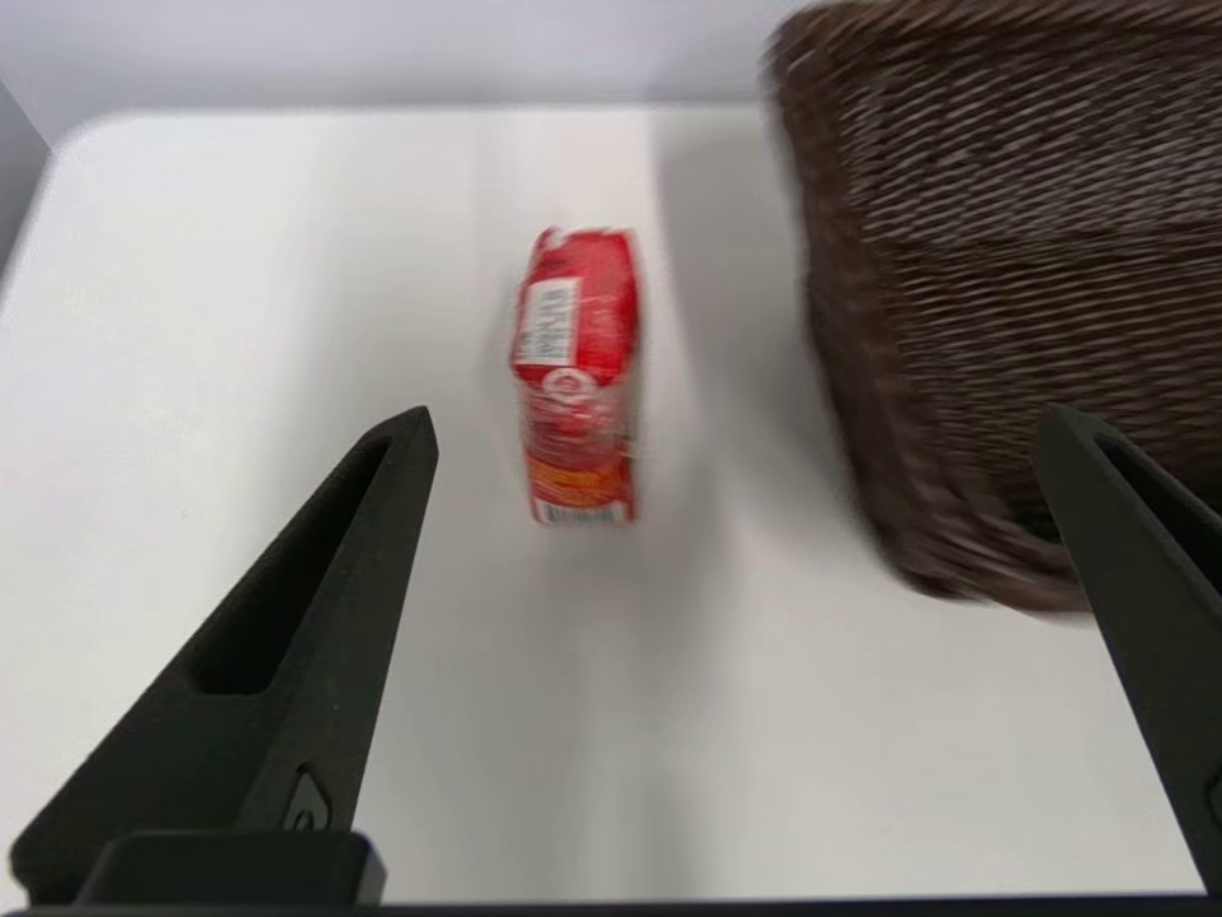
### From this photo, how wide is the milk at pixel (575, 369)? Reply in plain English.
Around 0.03 meters, I'd say.

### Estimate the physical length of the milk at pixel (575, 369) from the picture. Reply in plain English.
Maybe 0.09 meters.

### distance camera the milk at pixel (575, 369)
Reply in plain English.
Looks like 0.21 meters.

